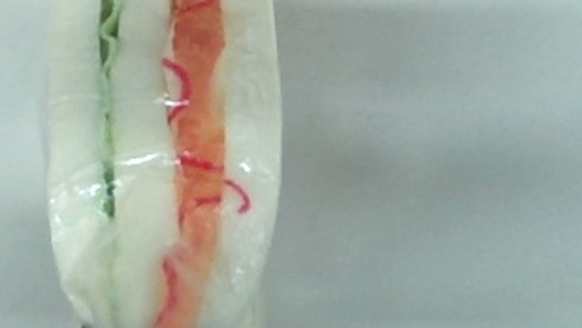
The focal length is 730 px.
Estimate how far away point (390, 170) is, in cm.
27.4
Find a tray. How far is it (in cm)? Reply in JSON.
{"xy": [550, 16], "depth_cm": 25.8}
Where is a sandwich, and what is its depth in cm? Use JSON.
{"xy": [166, 146], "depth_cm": 12.7}
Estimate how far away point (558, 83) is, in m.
0.266
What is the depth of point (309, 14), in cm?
25.6
